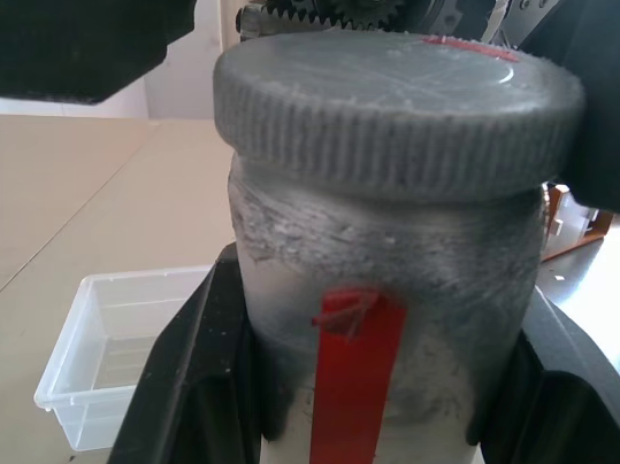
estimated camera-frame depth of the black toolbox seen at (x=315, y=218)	not visible
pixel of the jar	(x=387, y=309)
